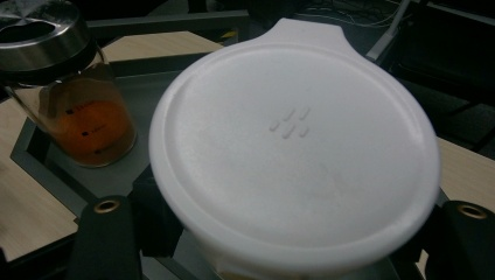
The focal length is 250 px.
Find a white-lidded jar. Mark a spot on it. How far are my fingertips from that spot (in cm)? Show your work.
Where the fingertips would meet: at (267, 154), depth: about 11.2 cm
White-lidded jar: at (294, 152), depth: about 7.1 cm
Forward = object depth - fingertip depth = 7.1 - 11.2 = -4.1 cm
Right of the fingertips: about 0.4 cm
Down from the fingertips: about -0.3 cm
Total distance = sqrt(forward^2 + right^2 + down^2) = sqrt((-4.1)^2 + 0.4^2 + (-0.3)^2) = 4.1 cm
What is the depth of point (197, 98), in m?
0.08
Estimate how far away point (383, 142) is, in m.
0.07
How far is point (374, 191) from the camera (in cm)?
6.5
